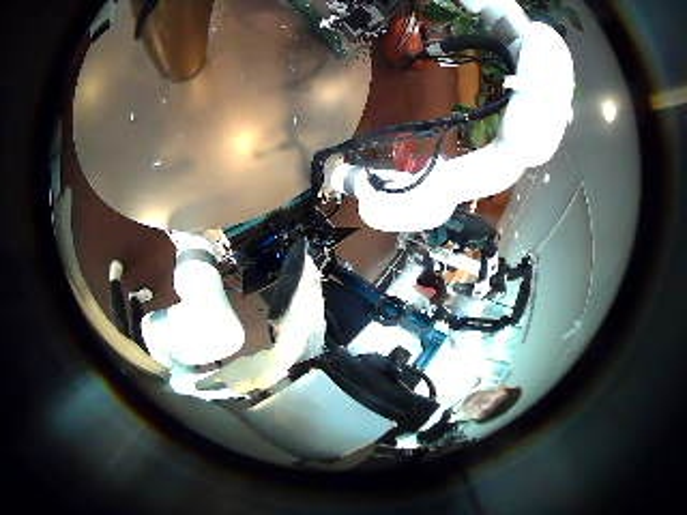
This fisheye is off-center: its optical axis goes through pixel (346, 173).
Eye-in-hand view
Input: Depth estimate for point column 256, row 155, please. Use a full sentence.
Output: The estimated depth of point column 256, row 155 from the camera is 328 millimeters.
Input: Which one's further back, point column 351, row 61 or point column 381, row 82? Use a full sentence.
Output: When point column 351, row 61 and point column 381, row 82 are compared by camera distance, the farther is point column 381, row 82.
Input: how far away is point column 299, row 177 from the camera in this shot
Use a full sentence.
Output: Seen from the camera, point column 299, row 177 lies at a depth of 418 millimeters.
Input: Which one is less deep in the scene, point column 256, row 207 or point column 368, row 243? Use a full sentence.
Output: Between point column 256, row 207 and point column 368, row 243, the one that comes first in depth is point column 256, row 207.
Input: Say the depth of point column 370, row 237. Tell me briefly.
Output: The depth of point column 370, row 237 is 2285 millimeters.
